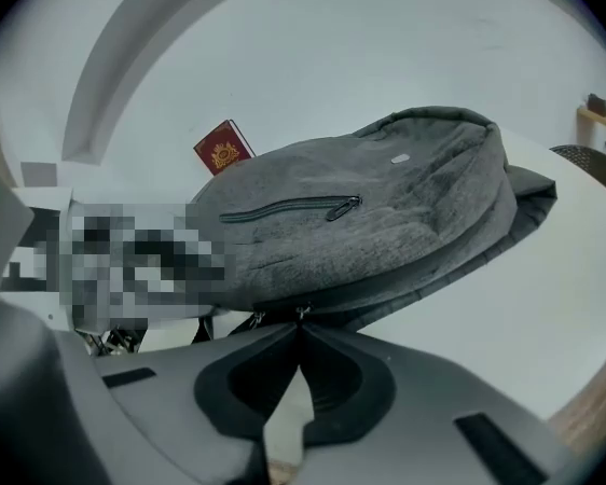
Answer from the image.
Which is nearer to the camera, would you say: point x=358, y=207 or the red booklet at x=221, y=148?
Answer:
point x=358, y=207
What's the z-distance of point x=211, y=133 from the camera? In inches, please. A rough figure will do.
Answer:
Around 16in.
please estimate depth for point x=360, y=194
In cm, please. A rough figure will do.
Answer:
Estimated at 15cm.
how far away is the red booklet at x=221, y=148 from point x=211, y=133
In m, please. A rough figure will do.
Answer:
Approximately 0.06m.
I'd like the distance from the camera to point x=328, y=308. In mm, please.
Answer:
Close to 113mm.
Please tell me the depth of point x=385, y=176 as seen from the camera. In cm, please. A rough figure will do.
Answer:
About 16cm.
